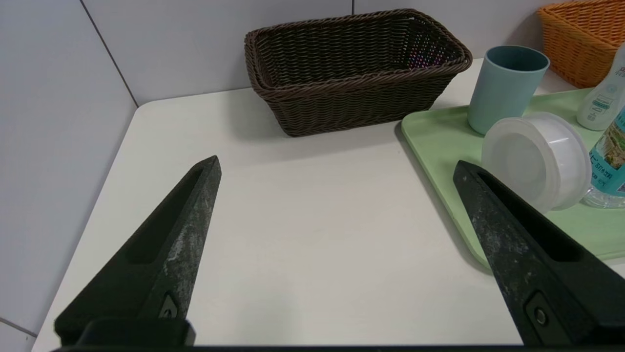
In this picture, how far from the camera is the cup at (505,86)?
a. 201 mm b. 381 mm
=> b
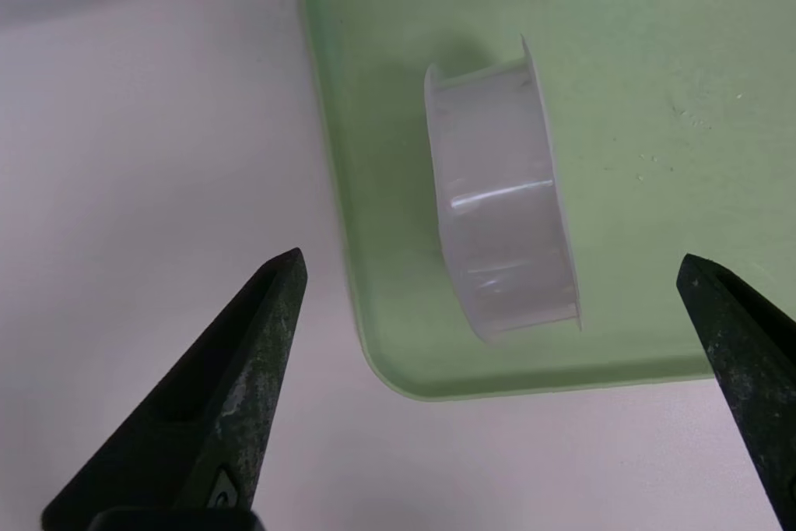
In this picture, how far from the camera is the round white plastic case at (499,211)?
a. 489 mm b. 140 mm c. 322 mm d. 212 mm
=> b
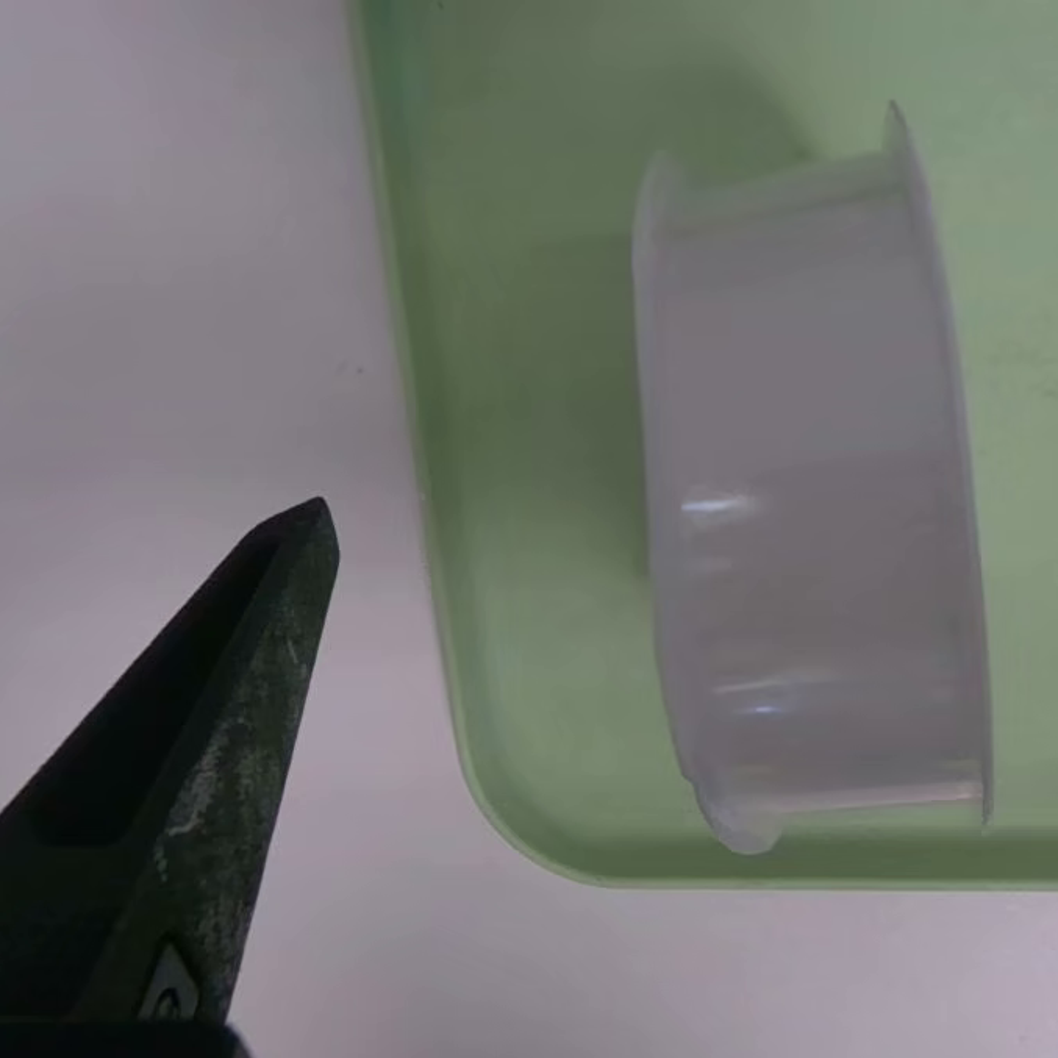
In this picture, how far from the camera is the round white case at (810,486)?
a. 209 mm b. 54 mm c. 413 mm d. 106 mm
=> d
